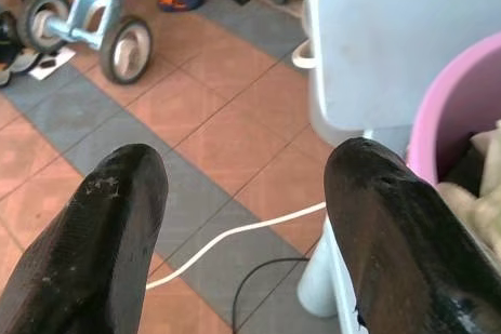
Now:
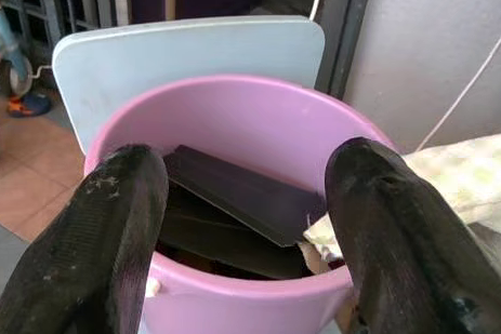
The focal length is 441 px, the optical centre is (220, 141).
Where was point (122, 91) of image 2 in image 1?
[399, 37]
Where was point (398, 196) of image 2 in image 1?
on the gripper
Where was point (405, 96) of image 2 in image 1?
out of view
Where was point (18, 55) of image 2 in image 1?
out of view
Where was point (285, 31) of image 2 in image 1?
out of view
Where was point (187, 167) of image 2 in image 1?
hidden
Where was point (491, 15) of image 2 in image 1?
out of view
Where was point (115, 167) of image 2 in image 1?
on the gripper
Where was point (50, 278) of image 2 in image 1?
on the gripper
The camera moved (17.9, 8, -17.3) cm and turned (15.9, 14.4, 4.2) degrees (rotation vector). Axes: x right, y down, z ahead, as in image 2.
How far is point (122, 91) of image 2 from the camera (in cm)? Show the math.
Same point in image 1: (399, 37)
Lens distortion: small
Corrected for the turn = (399, 37) rotated by (-15.9, -14.4, -4.2) degrees = (273, 157)
Disparity in x = 273 - 122 = 151 px
Pixels from centre = 273 - 220 = 53 px
Depth = (focal length * move right - pixels from centre * move ahead) / disparity = (441 * 17.9 - 53 * (-17.3)) / 151 = (7893.9 - (-916.9)) / 151 = 8810.8 / 151 = 58.3 cm
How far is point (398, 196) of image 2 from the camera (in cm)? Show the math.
Same point in image 1: it moves with the camera, so can't triangulate
Depth: about 7.2 cm
